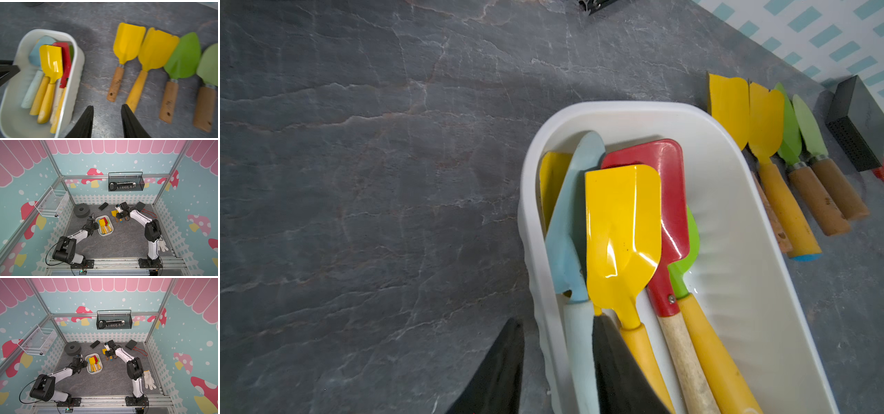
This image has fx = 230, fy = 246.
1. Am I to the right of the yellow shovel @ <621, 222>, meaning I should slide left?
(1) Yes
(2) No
2
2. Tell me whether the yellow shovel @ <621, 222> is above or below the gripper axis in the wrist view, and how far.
up by 14 mm
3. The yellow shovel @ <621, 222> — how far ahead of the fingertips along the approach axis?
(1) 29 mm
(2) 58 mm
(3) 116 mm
2
